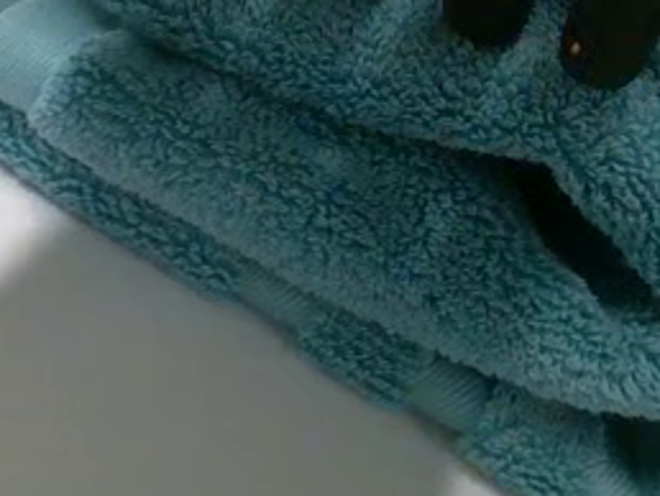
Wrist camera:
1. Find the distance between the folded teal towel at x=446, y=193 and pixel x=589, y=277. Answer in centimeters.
3 cm
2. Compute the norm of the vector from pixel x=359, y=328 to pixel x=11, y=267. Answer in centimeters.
7 cm
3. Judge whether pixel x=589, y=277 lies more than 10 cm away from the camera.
yep
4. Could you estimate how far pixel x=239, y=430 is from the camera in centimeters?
18 cm
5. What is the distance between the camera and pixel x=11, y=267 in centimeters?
18 cm
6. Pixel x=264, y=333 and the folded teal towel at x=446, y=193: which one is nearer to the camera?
the folded teal towel at x=446, y=193
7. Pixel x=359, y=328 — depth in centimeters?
20 cm
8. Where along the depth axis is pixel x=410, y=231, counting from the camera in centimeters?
17 cm
